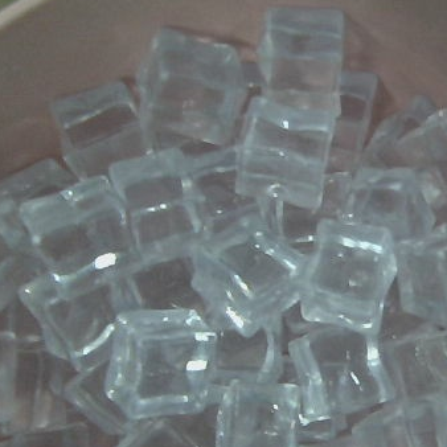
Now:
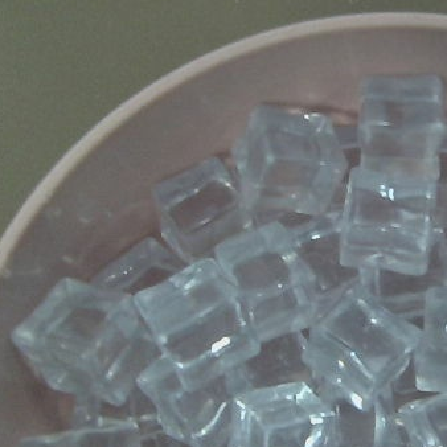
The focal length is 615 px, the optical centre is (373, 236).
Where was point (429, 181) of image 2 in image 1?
[328, 116]
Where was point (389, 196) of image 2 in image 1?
[285, 126]
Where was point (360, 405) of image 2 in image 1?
[243, 331]
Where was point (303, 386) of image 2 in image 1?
[192, 313]
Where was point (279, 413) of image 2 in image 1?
[164, 335]
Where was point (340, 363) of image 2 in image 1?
[229, 290]
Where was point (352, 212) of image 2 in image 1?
[250, 141]
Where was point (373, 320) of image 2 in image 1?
[268, 252]
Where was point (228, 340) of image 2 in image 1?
[113, 257]
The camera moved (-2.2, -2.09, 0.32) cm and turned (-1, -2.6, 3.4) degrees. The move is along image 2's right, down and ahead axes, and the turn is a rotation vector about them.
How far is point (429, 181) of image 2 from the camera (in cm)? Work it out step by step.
Same point in image 1: (328, 116)
Lens distortion: small
Corrected for the turn = (328, 116) rotated by (1, 2.6, -3.4) degrees = (349, 107)
Disparity in x = 349 - 429 = -80 px
Pixels from centre = 349 - 373 = -24 px
Depth = (focal length · move right - pixels from centre · move ahead) / disparity = (615 · (-2.2) - (-24) · 0.32) / (-80) = (-1353 - (-7.68)) / (-80) = -1345.32 / (-80) = 16.8 cm
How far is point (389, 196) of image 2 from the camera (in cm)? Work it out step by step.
Same point in image 1: (285, 126)
Lens distortion: small
Corrected for the turn = (285, 126) rotated by (1, 2.6, -3.4) degrees = (306, 120)
Disparity in x = 306 - 389 = -83 px
Pixels from centre = 306 - 373 = -67 px
Depth = (focal length · move right - pixels from centre · move ahead) / disparity = (615 · (-2.2) - (-67) · 0.32) / (-83) = (-1353 - (-21.44)) / (-83) = -1331.56 / (-83) = 16.0 cm
